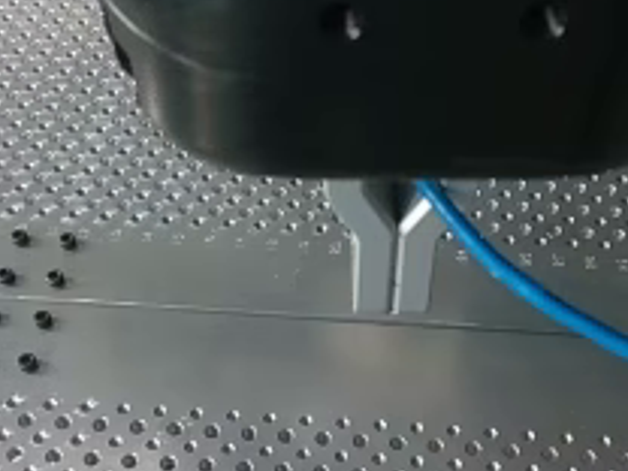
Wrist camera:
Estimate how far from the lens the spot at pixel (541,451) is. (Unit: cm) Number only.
48.5
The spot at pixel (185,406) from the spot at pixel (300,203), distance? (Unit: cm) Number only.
16.5
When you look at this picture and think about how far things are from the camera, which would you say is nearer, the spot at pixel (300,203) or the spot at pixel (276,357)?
spot at pixel (276,357)
